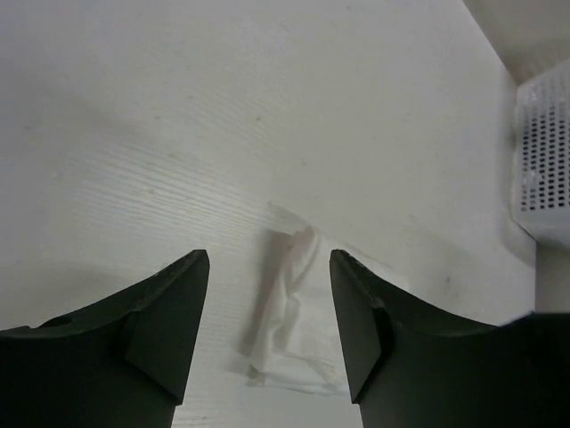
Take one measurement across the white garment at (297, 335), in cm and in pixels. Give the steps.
True span ≈ 11.9 cm
Edges: (292, 236), (300, 390)
Span in pixels = √((300 − 292)² + (390 − 236)²) = 154 px
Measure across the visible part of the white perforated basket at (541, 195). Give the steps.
True span ≈ 30.7 cm
Edges: (541, 75), (541, 241)
Span in pixels = 241 − 75 = 166 px
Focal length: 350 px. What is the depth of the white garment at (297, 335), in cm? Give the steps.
Distance from the camera = focal length × true span ÷ span in pixels = 350 × 11.9 ÷ 154 = 27.0 cm
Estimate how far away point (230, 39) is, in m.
0.25
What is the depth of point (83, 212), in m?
0.18
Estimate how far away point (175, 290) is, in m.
0.11
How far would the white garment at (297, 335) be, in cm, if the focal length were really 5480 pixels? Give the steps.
Distance from the camera = focal length × true span ÷ span in pixels = 5480 × 11.9 ÷ 154 = 423.5 cm
